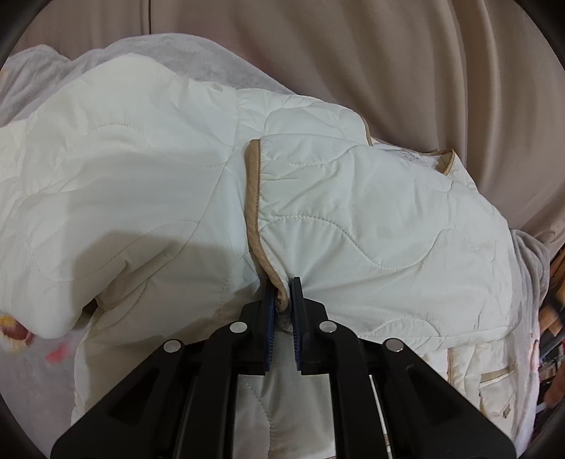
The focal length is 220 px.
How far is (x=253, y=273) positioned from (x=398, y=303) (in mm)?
93

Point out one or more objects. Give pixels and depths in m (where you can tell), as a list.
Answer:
- beige curtain (406, 71): 0.189 m
- white quilted jacket (159, 170)

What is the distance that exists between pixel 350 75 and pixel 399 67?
0.069 meters

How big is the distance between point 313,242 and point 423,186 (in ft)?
0.355

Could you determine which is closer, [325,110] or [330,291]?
[330,291]

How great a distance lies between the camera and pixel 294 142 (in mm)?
150

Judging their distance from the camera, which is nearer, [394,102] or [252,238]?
[252,238]

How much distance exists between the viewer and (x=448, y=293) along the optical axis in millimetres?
130

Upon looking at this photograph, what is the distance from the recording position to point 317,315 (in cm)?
9.0

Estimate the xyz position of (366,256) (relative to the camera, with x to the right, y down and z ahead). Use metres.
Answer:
(0.050, 0.016, 0.122)

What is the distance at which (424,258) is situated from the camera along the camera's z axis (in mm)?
132

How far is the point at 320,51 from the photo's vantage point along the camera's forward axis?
0.203 m

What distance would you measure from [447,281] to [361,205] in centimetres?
9.8

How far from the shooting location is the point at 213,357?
0.060 m

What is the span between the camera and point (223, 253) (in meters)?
0.111

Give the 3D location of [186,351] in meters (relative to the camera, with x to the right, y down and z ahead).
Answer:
(-0.035, 0.046, 0.066)

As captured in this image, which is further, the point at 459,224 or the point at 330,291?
the point at 459,224

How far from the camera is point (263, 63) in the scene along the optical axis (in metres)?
0.231
